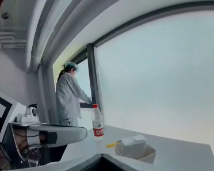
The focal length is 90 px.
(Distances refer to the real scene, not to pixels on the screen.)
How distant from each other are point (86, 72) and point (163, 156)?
57.17 inches

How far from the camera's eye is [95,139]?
42.8cm

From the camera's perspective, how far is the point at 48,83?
1.990 metres

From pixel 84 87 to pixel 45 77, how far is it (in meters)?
1.242

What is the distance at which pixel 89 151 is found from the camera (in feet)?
1.094

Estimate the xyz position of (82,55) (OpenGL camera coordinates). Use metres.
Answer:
(-0.373, 0.490, -1.397)

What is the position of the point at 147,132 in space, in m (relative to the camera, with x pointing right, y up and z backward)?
(0.434, -0.468, -0.780)

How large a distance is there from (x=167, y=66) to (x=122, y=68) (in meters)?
0.464

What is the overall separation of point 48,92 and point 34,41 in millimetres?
1232

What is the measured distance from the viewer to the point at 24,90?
177.2cm

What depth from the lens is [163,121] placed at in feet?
2.251

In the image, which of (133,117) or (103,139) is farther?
(133,117)

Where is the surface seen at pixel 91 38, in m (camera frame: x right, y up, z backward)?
(-0.188, 0.619, -1.116)

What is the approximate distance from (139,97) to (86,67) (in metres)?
1.001

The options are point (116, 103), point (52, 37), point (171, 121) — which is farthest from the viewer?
point (52, 37)

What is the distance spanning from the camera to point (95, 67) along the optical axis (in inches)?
48.40

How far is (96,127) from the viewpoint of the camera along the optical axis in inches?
17.01

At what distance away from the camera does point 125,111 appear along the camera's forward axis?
973 millimetres

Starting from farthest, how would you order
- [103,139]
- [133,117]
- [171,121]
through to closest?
[133,117] → [171,121] → [103,139]

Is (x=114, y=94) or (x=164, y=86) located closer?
(x=164, y=86)

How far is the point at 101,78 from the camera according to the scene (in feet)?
4.058

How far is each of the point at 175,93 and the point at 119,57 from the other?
686mm

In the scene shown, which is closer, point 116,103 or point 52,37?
point 116,103
